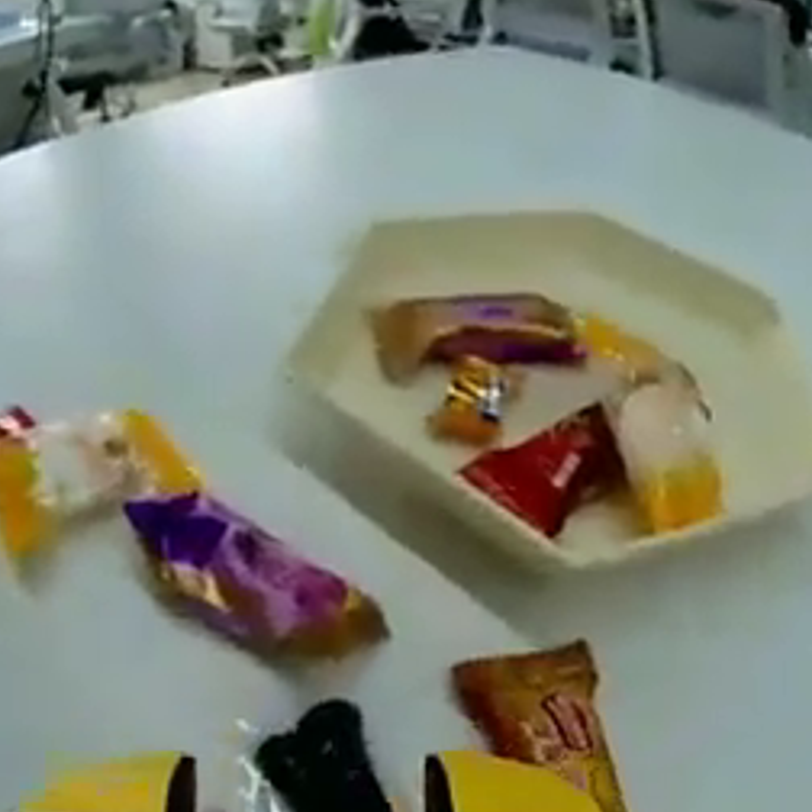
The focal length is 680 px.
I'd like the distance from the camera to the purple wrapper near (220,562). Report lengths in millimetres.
The purple wrapper near (220,562) sits about 175 millimetres away.
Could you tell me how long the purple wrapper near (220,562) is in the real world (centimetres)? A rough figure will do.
Roughly 7 centimetres at its longest.
